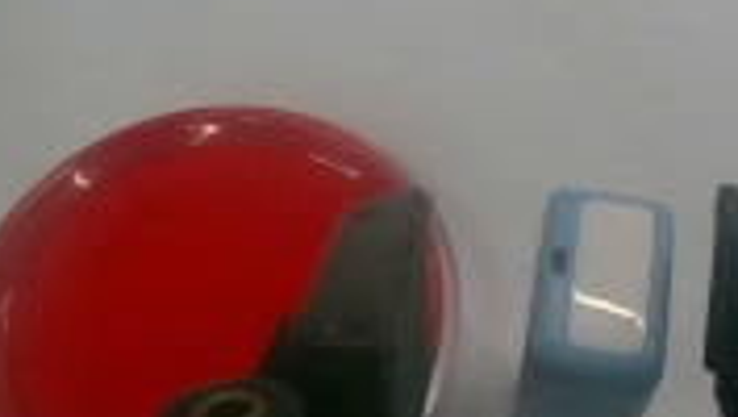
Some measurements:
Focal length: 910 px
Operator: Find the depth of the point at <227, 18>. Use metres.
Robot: It's 0.201 metres away.
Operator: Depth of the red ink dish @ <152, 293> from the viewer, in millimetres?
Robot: 151 millimetres or so.
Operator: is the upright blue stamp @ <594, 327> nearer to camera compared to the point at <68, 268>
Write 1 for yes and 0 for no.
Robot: 1
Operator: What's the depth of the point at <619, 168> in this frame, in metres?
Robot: Close to 0.171 metres.
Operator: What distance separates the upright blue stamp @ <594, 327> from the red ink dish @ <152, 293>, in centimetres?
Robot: The distance is about 8.1 centimetres.
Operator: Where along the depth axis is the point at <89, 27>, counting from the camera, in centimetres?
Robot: Looks like 20.3 centimetres.
